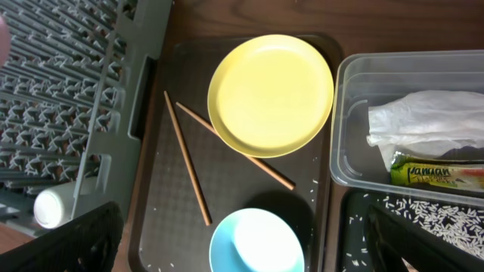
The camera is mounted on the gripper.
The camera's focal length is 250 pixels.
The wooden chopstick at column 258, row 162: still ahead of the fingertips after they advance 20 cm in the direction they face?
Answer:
yep
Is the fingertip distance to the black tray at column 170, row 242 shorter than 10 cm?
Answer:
nope
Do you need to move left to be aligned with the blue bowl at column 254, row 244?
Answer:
nope
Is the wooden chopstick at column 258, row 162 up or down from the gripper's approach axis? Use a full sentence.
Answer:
In the gripper frame, the vertical direction toward the wooden chopstick at column 258, row 162 is down.
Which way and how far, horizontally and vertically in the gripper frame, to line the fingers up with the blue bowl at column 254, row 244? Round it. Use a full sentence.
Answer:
To line the gripper up with the blue bowl at column 254, row 244 in its own frame, it should move 0.02 m to the right and 0.21 m down.
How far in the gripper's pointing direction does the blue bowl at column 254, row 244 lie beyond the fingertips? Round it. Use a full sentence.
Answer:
Depth-wise, along the approach, the blue bowl at column 254, row 244 lies in front of the fingers by 0.17 m.
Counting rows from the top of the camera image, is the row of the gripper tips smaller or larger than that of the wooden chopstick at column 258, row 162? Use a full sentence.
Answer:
The row number is larger for the gripper tips.
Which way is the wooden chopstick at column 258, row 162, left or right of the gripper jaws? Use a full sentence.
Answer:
Relative to the end effector, the wooden chopstick at column 258, row 162 falls on the right.
